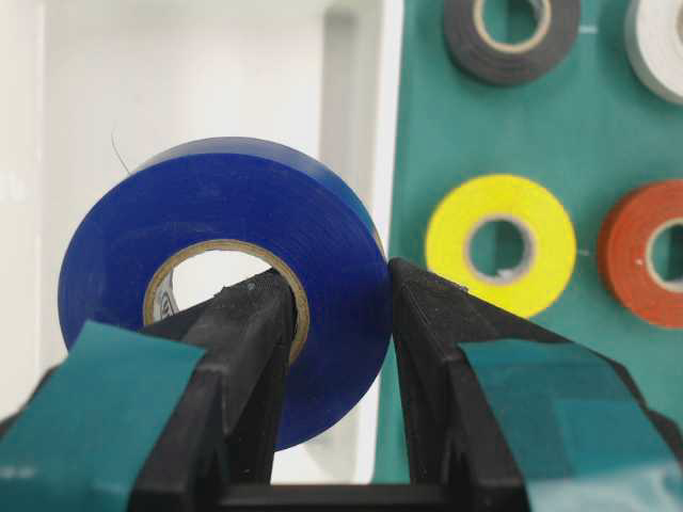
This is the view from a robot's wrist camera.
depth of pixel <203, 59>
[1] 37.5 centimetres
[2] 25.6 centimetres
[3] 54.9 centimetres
1
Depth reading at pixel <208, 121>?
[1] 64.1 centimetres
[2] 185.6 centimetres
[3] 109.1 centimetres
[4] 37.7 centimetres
4
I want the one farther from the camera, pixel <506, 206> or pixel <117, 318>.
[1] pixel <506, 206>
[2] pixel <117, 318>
1
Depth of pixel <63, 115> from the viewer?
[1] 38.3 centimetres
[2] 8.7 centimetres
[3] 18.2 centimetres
1
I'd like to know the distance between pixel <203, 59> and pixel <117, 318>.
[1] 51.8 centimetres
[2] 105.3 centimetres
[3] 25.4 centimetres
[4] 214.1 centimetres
3
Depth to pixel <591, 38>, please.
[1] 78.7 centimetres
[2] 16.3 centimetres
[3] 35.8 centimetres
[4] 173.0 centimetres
3
